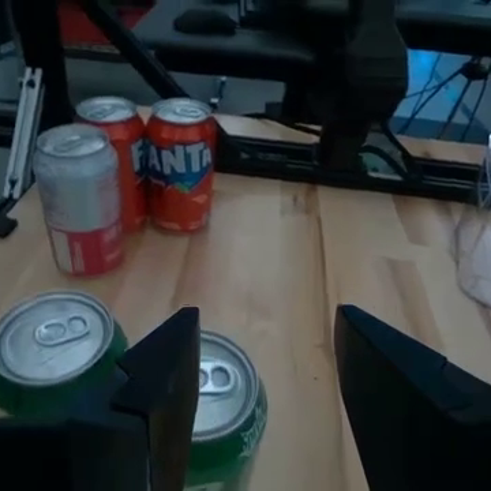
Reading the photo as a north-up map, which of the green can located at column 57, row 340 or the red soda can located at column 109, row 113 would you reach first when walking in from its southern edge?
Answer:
the green can
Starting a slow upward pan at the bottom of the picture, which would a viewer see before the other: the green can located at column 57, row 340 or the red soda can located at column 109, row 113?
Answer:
the green can
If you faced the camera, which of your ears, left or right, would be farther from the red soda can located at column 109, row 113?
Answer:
left
